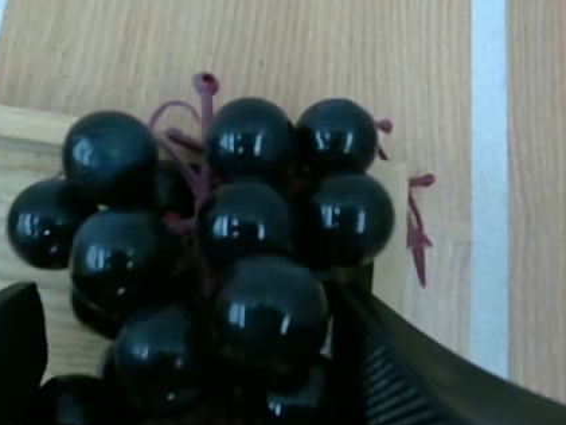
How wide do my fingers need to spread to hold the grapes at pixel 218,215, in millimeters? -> Roughly 18 mm.
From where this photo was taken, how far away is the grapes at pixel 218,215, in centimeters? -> Roughly 9.6 cm.
